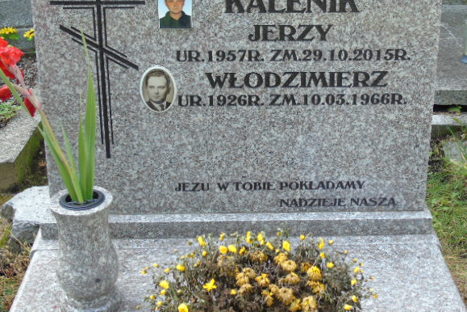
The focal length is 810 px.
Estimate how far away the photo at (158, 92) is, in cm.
199.0
